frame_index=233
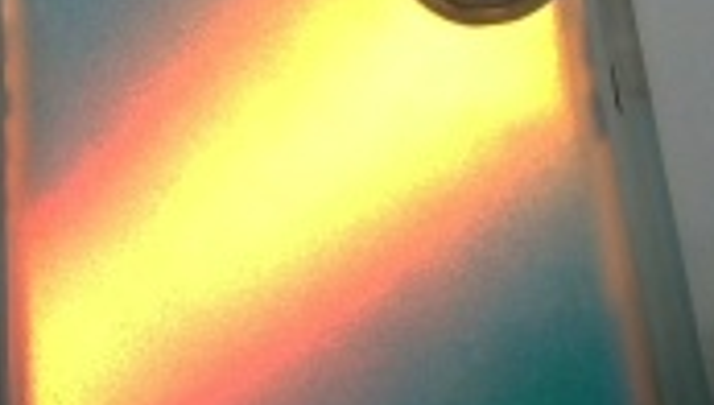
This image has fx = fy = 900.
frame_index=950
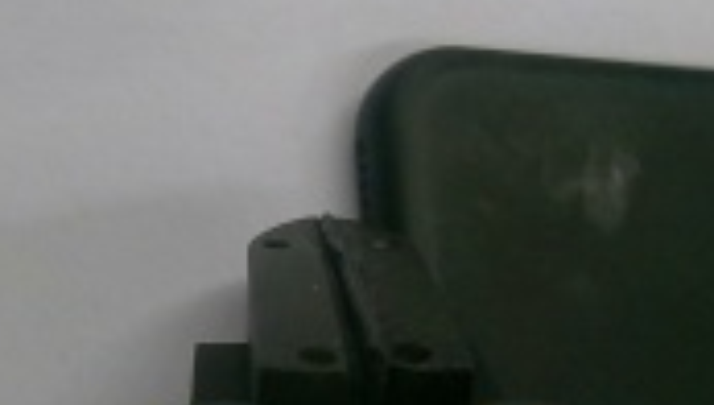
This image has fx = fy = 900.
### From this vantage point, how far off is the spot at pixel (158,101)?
The depth is 0.119 m.

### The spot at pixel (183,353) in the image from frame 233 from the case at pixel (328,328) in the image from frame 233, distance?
My estimate is 0.016 m.

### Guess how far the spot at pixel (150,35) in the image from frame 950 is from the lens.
Depth: 0.121 m.

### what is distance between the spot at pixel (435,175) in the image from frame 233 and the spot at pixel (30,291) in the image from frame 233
I'd say 0.049 m.

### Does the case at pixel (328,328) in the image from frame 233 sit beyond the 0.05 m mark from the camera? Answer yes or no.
yes

